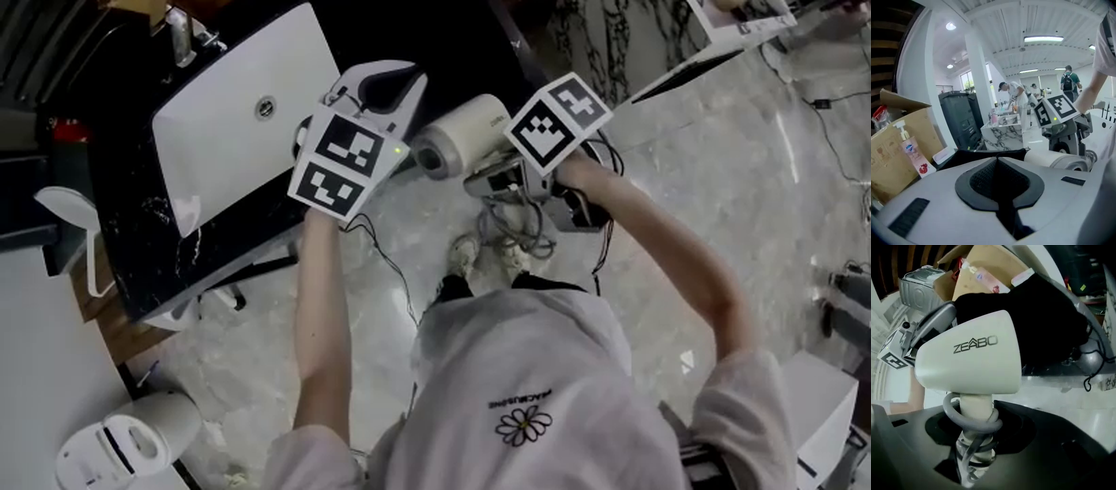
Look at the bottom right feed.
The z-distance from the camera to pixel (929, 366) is 7 centimeters.
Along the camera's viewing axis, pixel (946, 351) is 7 centimeters out.
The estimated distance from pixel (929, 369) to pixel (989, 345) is 9 centimeters.
